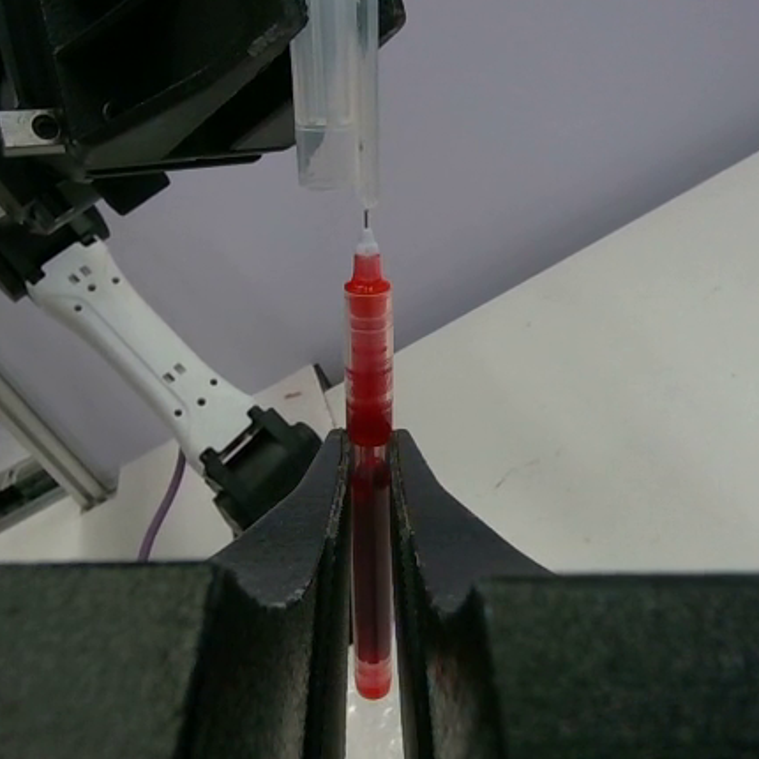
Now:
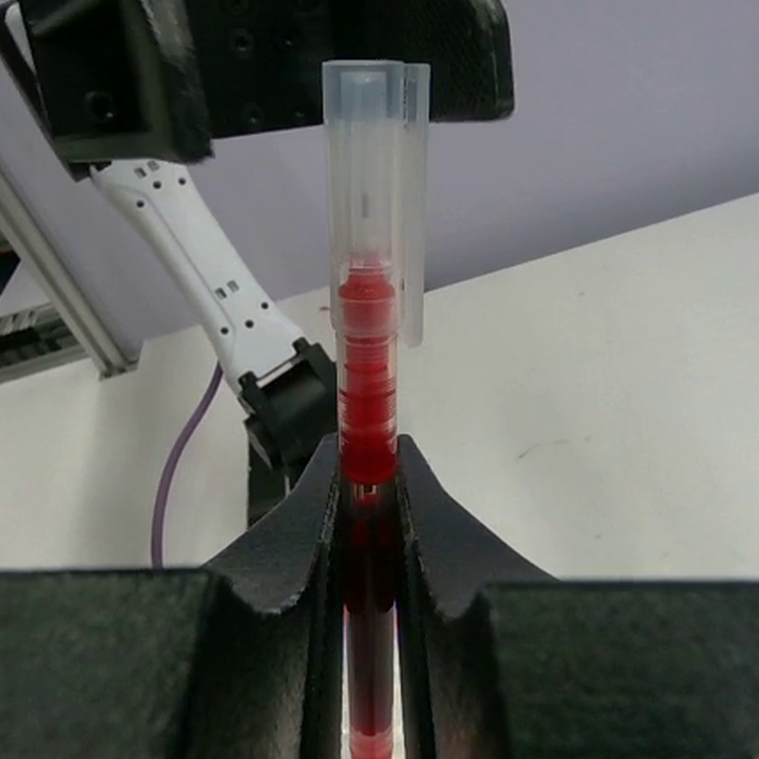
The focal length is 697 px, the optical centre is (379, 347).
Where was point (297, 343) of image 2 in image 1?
[251, 411]
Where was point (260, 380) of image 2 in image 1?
[222, 456]
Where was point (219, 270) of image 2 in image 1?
[165, 358]
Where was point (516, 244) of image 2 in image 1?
[459, 298]
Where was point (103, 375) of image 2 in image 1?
[84, 508]
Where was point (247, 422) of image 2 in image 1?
[217, 500]
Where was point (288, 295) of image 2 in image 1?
[253, 392]
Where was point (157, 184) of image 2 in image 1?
[92, 287]
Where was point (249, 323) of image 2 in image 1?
[201, 401]
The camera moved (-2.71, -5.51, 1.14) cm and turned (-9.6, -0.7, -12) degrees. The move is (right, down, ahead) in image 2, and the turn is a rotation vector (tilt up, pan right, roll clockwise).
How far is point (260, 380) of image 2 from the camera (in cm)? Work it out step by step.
Match in image 1: (222, 456)
Lens distortion: small
Corrected for the turn = (222, 456) rotated by (9.6, 0.7, 12) degrees = (225, 305)
Disparity in y = 305 - 380 = -75 px
Pixels from centre = 305 - 347 = -42 px
Depth = (focal length × move down - pixels from centre × move ahead) / disparity = (697 × (-5.51) - (-42) × 1.14) / (-75) = (-3840.47 - (-47.88)) / (-75) = -3792.59 / (-75) = 50.6 cm
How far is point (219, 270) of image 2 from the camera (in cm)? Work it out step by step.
Match in image 1: (165, 358)
Lens distortion: small
Corrected for the turn = (165, 358) rotated by (9.6, 0.7, 12) degrees = (185, 197)
Disparity in y = 197 - 270 = -73 px
Pixels from centre = 197 - 347 = -150 px
Depth = (focal length × move down - pixels from centre × move ahead) / disparity = (697 × (-5.51) - (-150) × 1.14) / (-73) = (-3840.47 - (-171)) / (-73) = -3669.47 / (-73) = 50.3 cm
